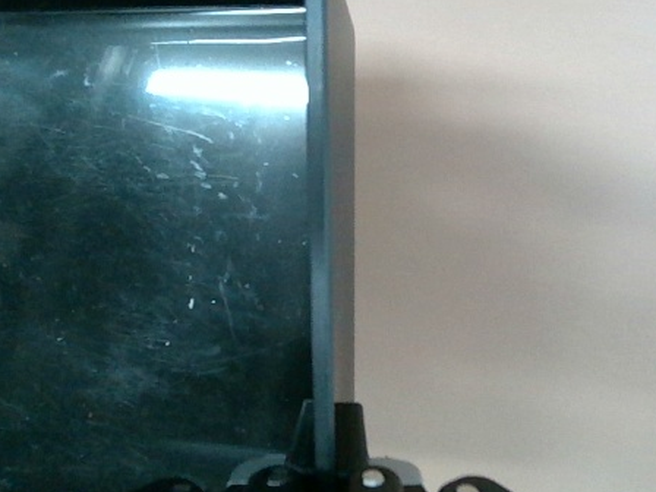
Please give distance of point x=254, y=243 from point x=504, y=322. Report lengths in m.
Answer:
Roughly 0.222 m
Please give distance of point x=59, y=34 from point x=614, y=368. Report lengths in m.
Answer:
Roughly 0.375 m
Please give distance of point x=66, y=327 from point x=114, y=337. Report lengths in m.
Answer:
Roughly 0.021 m
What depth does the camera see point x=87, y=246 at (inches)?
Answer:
Roughly 9.3 in
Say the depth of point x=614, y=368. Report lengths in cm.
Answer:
Roughly 37.6 cm
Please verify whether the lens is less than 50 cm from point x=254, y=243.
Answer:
Yes
